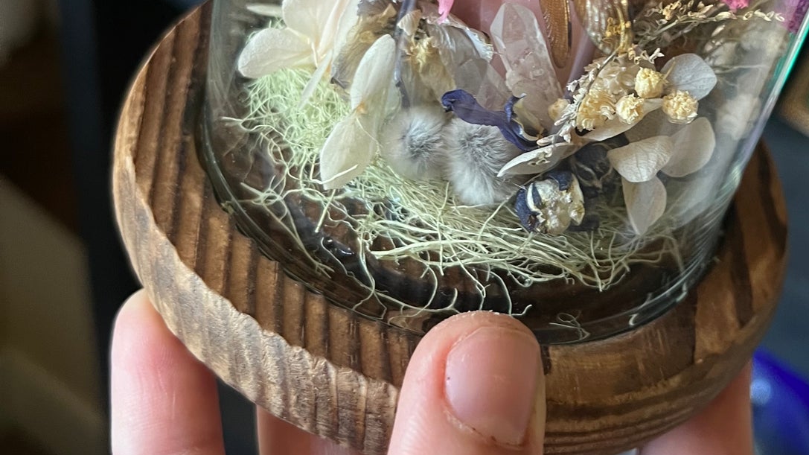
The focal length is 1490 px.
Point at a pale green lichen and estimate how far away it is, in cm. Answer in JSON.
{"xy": [425, 206], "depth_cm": 23.4}
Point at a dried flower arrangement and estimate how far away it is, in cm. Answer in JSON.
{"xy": [670, 42], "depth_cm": 22.5}
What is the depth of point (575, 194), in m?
0.227
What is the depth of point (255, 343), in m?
0.226
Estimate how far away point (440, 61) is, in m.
0.224
